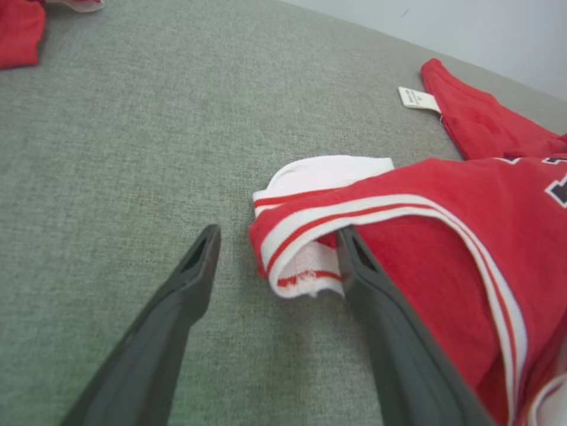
Depth-wise, of the spot at pixel (x=261, y=379) and the spot at pixel (x=225, y=179), the nearer is the spot at pixel (x=261, y=379).
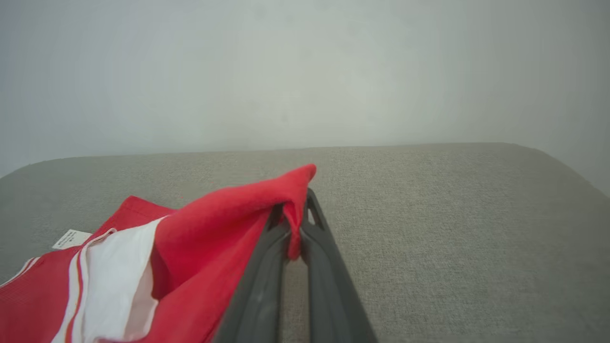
Depth-wise, of the spot at pixel (x=293, y=52) and the spot at pixel (x=492, y=218), the nearer is the spot at pixel (x=492, y=218).
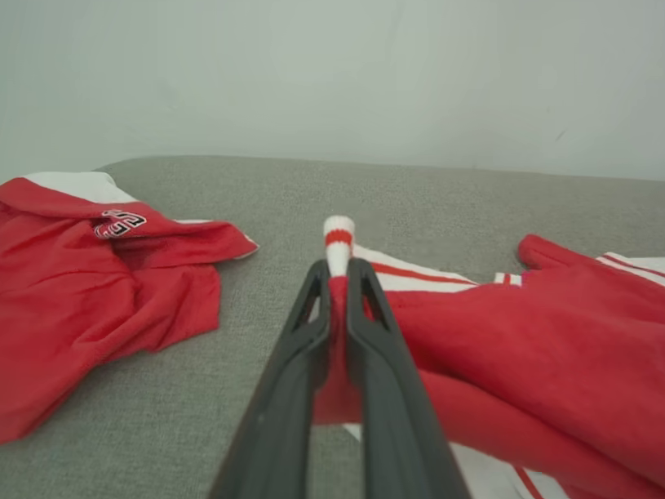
Depth-wise, of the spot at pixel (x=144, y=380) and the spot at pixel (x=334, y=477), the nearer is the spot at pixel (x=334, y=477).
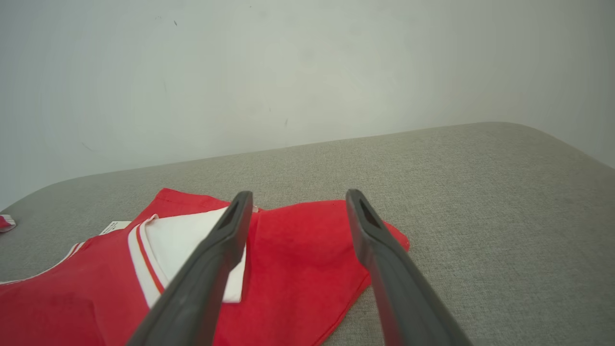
Depth-wise, of the spot at pixel (x=428, y=257) and the spot at pixel (x=426, y=211), the nearer is the spot at pixel (x=428, y=257).
